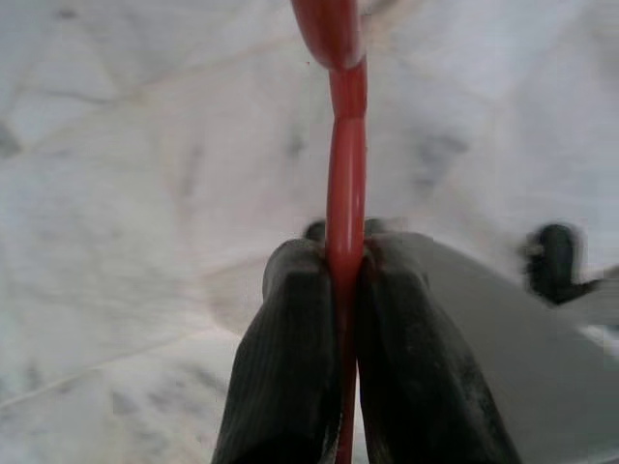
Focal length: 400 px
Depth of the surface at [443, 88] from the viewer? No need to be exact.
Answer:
About 24 inches.
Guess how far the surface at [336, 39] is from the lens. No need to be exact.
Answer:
About 3 inches.
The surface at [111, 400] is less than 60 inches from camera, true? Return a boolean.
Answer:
True
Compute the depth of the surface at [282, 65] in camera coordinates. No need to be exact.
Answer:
About 24 inches.
